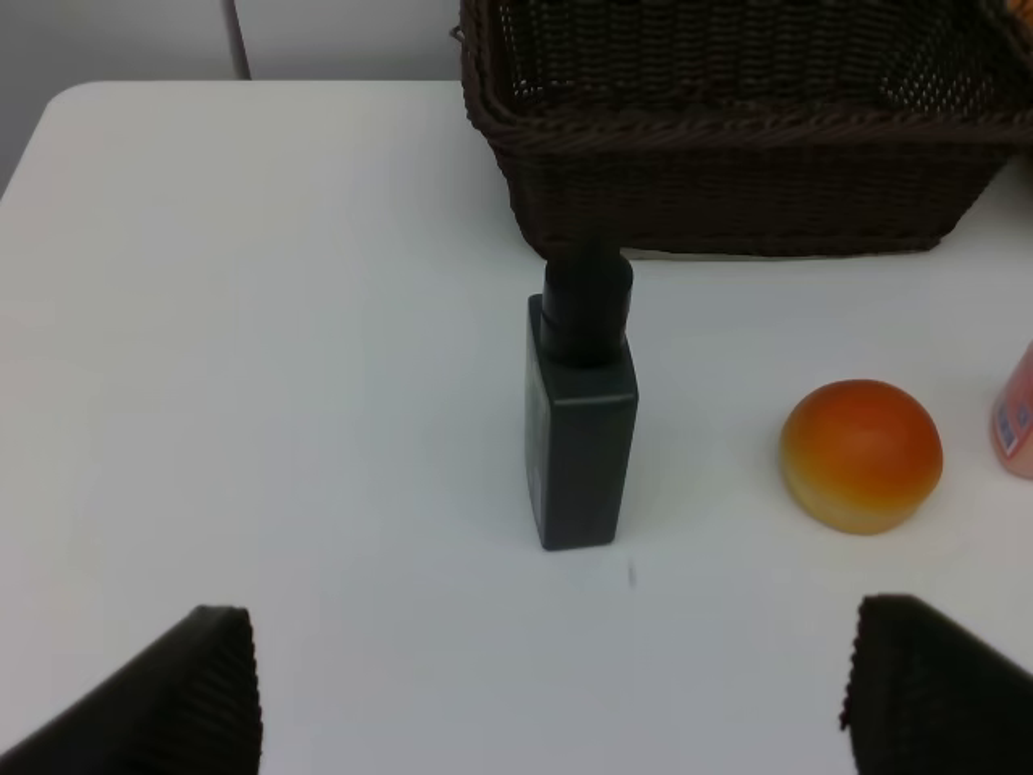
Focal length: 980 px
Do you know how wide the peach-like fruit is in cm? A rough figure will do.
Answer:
7cm
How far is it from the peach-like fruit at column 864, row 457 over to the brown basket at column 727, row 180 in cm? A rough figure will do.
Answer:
17cm
